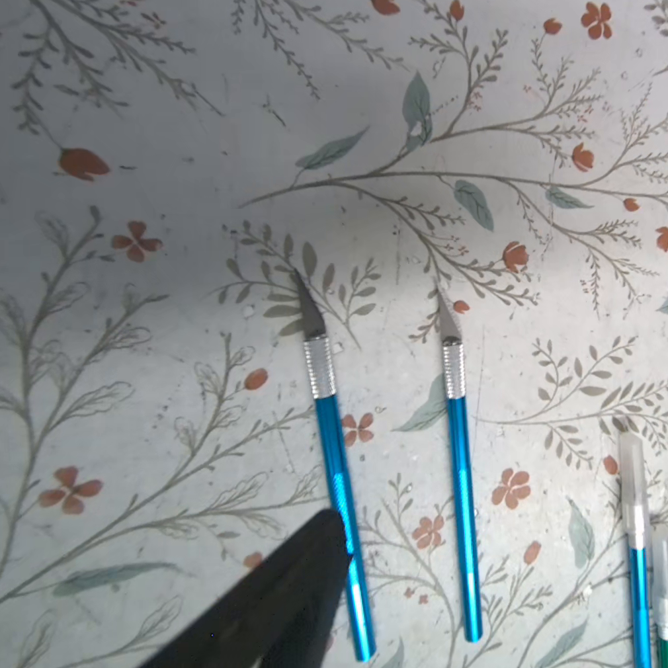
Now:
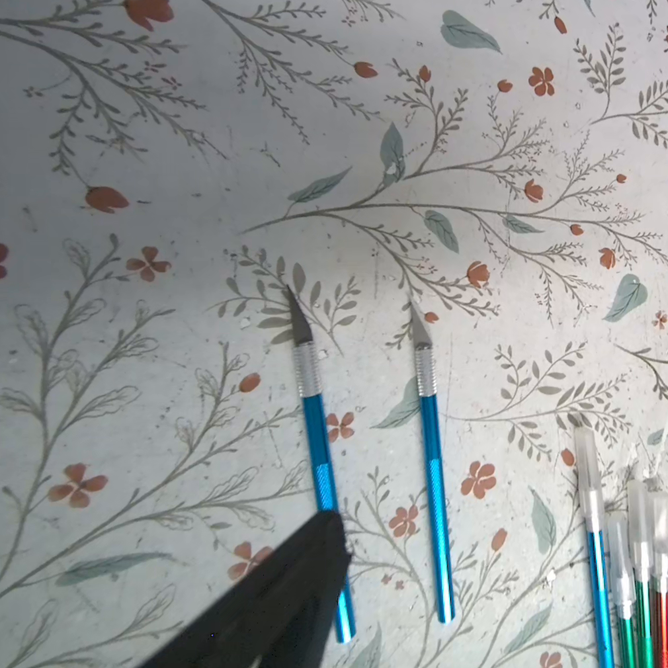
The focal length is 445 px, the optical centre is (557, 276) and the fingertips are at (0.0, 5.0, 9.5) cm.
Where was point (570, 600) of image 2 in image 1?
[608, 616]
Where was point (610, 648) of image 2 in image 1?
[648, 666]
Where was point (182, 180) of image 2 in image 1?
[170, 141]
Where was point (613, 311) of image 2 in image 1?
out of view
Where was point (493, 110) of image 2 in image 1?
[538, 57]
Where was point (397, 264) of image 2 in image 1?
[422, 244]
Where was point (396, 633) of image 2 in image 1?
[420, 649]
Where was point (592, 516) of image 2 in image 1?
[635, 529]
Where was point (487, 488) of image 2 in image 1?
[520, 497]
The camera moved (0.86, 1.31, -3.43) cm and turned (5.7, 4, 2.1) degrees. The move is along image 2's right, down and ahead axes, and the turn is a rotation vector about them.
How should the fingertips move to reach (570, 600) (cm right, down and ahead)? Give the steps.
Same point in image 1: (608, 616)
Lens distortion: small
Without the rotation = (608, 616) rotated by (-5.7, -4, -2.1) degrees = (594, 688)
Parallax in y = 688 - 600 = 88 px
Pixels from centre = 688 - 276 = 412 px
Depth = (focal length * move down - pixels from centre * move ahead) / parallax = (445 * 1.31 - 412 * (-3.43)) / 88 = (582.95 - (-1413.16)) / 88 = 1996.11 / 88 = 22.7 cm
Right of the camera ~ 0.7 cm
Down from the camera ~ 15.5 cm
Offset = (right, down, depth) - fingertips = (0.7, 15.5, 22.7) - (0.0, 5.0, 9.5) = (0.7, 10.5, 13.2) cm
Between the fingers? no
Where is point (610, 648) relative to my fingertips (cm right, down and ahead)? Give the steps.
Same point in image 1: (648, 666)
Lens distortion: small
Without the rotation = (648, 666) rotated by (-5.7, -4, -2.1) degrees = (640, 742)
Parallax in y = 742 - 648 = 94 px
Pixels from centre = 742 - 276 = 466 px
Depth = (focal length * move down - pixels from centre * move ahead) / parallax = (445 * 1.31 - 466 * (-3.43)) / 94 = (582.95 - (-1598.38)) / 94 = 2181.33 / 94 = 23.2 cm
Right of the camera ~ 2.8 cm
Down from the camera ~ 18.2 cm
Offset = (right, down, depth) - fingertips = (2.8, 18.2, 23.2) - (0.0, 5.0, 9.5) = (2.8, 13.2, 13.7) cm
Between the fingers? no
